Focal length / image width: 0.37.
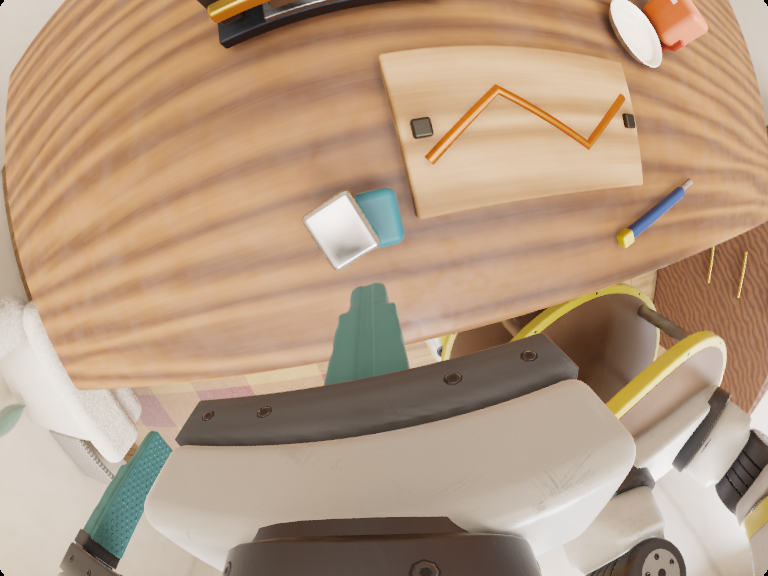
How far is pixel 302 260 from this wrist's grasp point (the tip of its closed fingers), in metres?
0.12

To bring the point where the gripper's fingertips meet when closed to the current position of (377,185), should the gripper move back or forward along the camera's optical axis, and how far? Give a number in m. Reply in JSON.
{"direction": "forward", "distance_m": 0.069}

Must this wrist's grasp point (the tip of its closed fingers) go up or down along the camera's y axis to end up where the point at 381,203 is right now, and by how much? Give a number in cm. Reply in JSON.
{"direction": "up", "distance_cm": 7.8}

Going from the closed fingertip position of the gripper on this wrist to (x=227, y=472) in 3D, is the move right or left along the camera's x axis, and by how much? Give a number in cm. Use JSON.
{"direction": "left", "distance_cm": 2.7}

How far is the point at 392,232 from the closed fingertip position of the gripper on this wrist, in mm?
77

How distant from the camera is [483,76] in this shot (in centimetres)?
20.1

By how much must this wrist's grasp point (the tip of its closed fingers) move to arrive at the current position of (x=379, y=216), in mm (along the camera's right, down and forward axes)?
(4, -68, 46)

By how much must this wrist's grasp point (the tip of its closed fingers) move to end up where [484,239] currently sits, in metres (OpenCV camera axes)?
(0.110, -0.058, 0.091)

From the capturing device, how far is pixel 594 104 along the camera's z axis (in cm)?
20.5

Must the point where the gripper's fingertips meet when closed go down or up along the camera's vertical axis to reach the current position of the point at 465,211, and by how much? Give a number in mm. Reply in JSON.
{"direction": "up", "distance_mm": 83}

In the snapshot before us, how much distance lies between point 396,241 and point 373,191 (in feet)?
0.15

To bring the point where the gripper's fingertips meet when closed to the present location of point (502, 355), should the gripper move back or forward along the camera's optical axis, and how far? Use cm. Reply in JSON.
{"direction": "back", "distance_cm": 11.6}

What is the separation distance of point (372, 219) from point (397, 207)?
0.02m

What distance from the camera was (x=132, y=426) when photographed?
33.27 inches

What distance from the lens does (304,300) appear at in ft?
0.95

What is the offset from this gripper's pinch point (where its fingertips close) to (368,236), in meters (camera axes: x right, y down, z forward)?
(-0.003, -0.046, 0.018)

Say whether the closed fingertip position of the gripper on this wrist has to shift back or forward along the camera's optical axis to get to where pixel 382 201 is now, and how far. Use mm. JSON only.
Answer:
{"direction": "forward", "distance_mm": 42}

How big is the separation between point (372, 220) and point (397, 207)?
0.93 inches

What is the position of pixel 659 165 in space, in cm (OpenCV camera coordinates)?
(38.9, -17.3, 24.4)

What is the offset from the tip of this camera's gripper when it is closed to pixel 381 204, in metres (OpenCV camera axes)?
(0.006, -0.077, 0.042)
